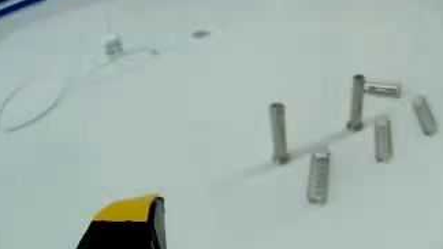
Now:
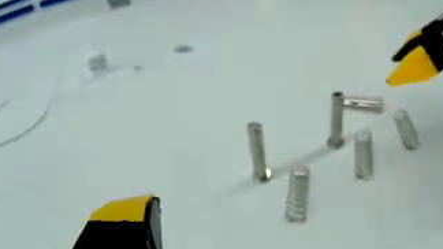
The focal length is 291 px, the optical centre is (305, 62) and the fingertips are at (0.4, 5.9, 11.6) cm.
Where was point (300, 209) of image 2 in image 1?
[320, 191]
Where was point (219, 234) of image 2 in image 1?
[238, 216]
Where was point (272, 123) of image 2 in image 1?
[293, 104]
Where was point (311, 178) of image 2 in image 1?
[331, 160]
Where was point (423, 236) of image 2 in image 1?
[437, 217]
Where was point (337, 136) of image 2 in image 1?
[356, 119]
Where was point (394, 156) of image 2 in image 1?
[412, 141]
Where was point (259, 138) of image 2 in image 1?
[281, 119]
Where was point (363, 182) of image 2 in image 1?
[382, 165]
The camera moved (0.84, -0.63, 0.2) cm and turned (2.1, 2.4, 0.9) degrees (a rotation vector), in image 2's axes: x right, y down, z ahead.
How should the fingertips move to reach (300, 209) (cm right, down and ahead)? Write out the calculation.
Match in image 1: (320, 191)
Lens distortion: too large to triangulate
Estimated depth ≈ 21.0 cm
Right of the camera ≈ -0.4 cm
Down from the camera ≈ 11.7 cm
From the fingertips = (right, down, depth) - fingertips = (-0.4, 11.7, 21.0) - (0.4, 5.9, 11.6) = (-0.8, 5.8, 9.4) cm
Between the fingers? no
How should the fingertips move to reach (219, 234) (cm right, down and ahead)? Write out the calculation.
Match in image 1: (238, 216)
Lens distortion: too large to triangulate
Estimated depth ≈ 18.5 cm
Right of the camera ≈ -6.5 cm
Down from the camera ≈ 13.0 cm
From the fingertips = (right, down, depth) - fingertips = (-6.5, 13.0, 18.5) - (0.4, 5.9, 11.6) = (-6.9, 7.1, 6.9) cm
Between the fingers? no
